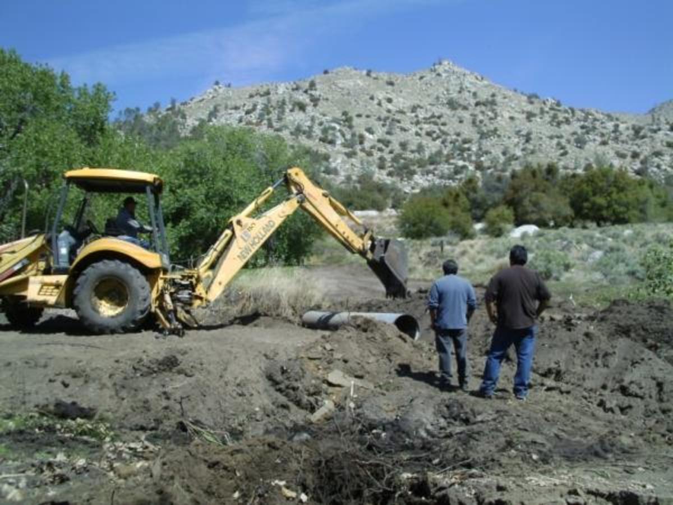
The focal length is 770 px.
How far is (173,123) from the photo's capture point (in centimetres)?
6950

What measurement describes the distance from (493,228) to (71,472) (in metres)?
41.5

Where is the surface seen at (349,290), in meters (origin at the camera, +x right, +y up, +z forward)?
(0.40, -1.23, 24.70)

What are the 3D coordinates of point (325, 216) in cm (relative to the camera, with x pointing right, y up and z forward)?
(-20, 66, 1409)

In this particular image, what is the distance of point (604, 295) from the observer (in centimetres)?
2233

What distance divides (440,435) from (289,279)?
8855 millimetres

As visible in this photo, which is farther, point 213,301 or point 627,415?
point 213,301

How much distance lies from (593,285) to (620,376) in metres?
15.1

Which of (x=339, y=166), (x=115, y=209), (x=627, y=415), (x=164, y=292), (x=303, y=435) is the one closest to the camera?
(x=303, y=435)

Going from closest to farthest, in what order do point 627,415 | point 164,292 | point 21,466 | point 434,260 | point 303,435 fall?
1. point 21,466
2. point 303,435
3. point 627,415
4. point 164,292
5. point 434,260

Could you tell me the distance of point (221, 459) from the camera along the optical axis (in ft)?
22.4

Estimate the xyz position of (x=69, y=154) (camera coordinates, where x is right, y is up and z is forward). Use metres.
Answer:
(-8.72, 3.21, 25.25)

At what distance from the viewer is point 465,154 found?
3095 inches

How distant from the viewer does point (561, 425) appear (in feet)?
29.9

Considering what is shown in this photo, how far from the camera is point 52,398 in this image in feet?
29.0

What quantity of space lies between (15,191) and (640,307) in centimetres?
1923

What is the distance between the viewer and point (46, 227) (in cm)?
1262

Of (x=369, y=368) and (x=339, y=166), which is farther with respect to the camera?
(x=339, y=166)

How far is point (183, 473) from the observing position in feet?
21.5

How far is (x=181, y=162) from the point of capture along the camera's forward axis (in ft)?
92.2

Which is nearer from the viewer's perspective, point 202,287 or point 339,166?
point 202,287

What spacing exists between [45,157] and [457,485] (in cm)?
2129

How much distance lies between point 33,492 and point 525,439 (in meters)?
4.90
